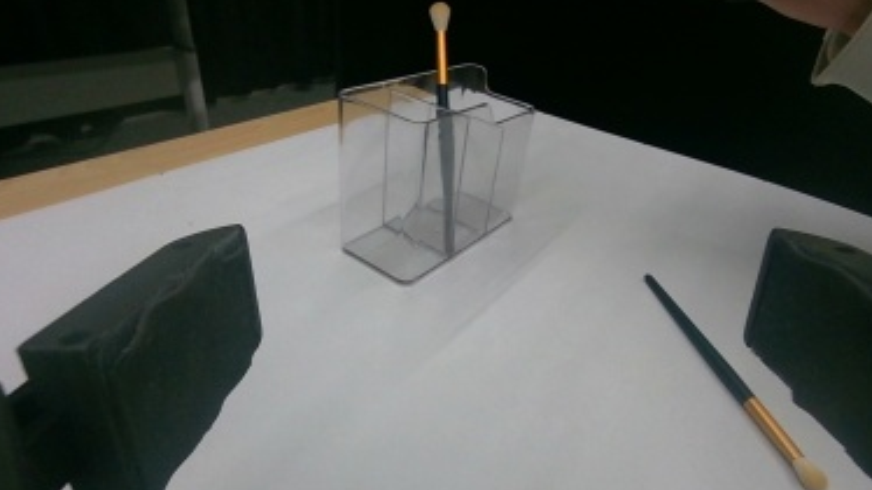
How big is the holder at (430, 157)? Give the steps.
Real span ≈ 12.7 cm
Edge pixels: (435, 74), (438, 265)
Span in pixels = √((438 − 435)² + (265 − 74)²) = 191 px
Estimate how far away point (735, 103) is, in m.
0.729
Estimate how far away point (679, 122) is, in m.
0.796
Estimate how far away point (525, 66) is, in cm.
102.3
